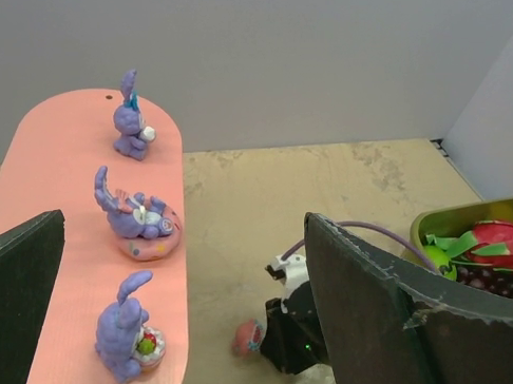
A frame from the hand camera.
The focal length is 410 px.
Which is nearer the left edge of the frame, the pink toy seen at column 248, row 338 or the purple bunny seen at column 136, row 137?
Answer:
the purple bunny
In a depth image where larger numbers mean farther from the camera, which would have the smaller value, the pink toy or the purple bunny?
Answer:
the purple bunny
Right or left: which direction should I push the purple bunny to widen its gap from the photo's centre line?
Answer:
left
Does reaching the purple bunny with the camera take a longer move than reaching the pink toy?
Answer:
no
